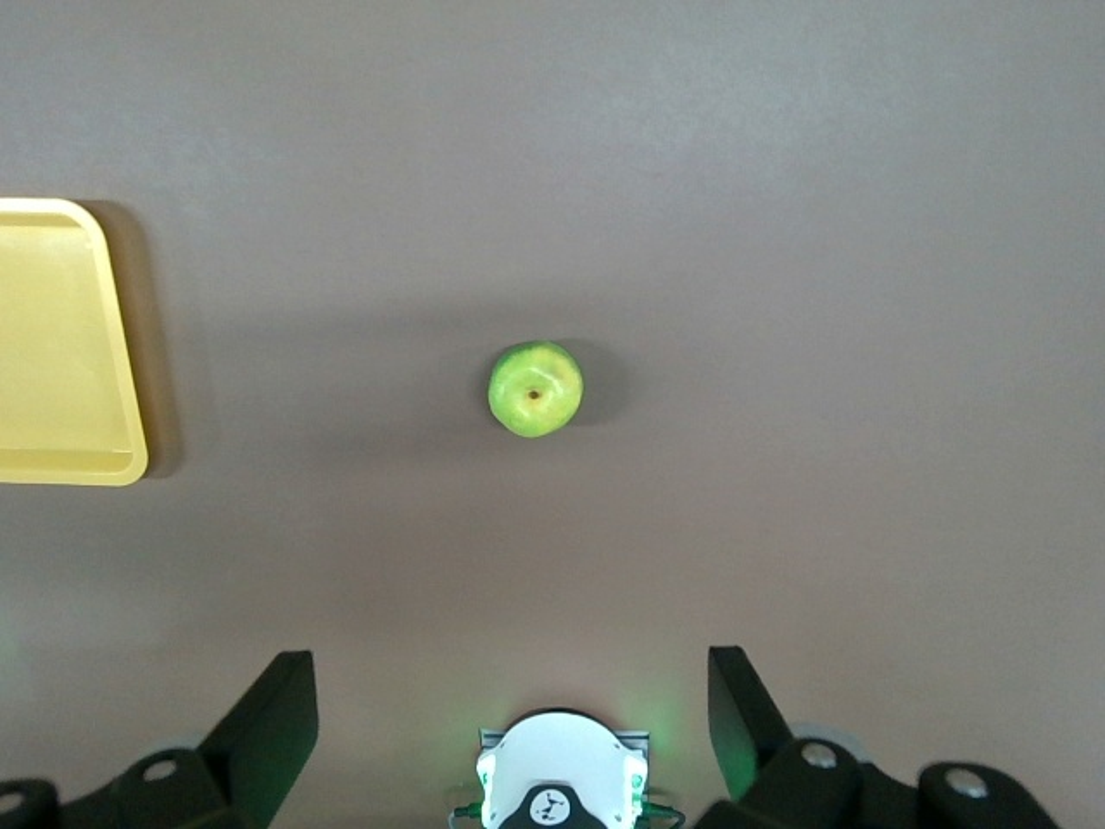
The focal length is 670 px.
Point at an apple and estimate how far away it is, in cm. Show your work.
Location: (536, 389)
Opposite edges: (501, 422), (568, 355)
Span in pixels = sqrt((568 - 501)^2 + (422 - 355)^2) = 95 px
Actual span: about 7.9 cm
Depth = focal length * actual span / span in pixels = 670 * 7.9 / 95 = 55.7 cm
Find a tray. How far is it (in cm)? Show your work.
Location: (71, 422)
Opposite edges: (74, 204), (74, 482)
Span in pixels = 482 - 204 = 278 px
Actual span: about 26.5 cm
Depth = focal length * actual span / span in pixels = 670 * 26.5 / 278 = 63.9 cm
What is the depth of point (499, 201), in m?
0.56
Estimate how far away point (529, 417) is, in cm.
55.0
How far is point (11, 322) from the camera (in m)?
0.62
